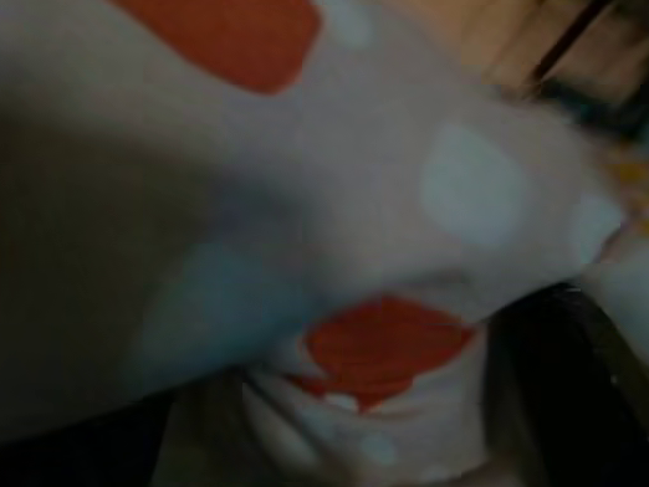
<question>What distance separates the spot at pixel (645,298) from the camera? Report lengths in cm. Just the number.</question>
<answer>8.8</answer>
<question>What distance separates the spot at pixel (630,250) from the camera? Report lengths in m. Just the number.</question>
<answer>0.090</answer>
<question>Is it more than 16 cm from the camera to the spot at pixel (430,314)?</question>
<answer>no</answer>
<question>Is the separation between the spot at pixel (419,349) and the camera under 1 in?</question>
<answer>no</answer>
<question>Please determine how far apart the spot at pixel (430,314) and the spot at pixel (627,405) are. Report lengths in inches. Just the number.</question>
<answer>1.1</answer>
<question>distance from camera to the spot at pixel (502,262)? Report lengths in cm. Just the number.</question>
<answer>7.0</answer>
